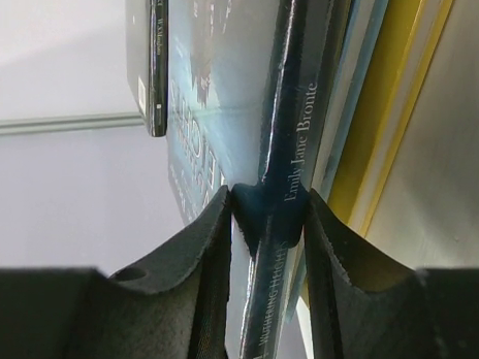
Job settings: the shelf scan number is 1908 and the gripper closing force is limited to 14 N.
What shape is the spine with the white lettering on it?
A long, narrow strip
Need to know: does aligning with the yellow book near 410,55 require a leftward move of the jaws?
no
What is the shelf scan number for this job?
1908
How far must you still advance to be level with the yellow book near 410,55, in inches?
0.5 in
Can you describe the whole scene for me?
A dark two-fingered gripper reaches in from the bottom of the picture, with its fingertips at the spine of a book. Other books are close by, including a yellow one to the right and a dark-spined one at the upper left. The surfaces around them are plain and pale grey.
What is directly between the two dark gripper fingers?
The dark spine of a book
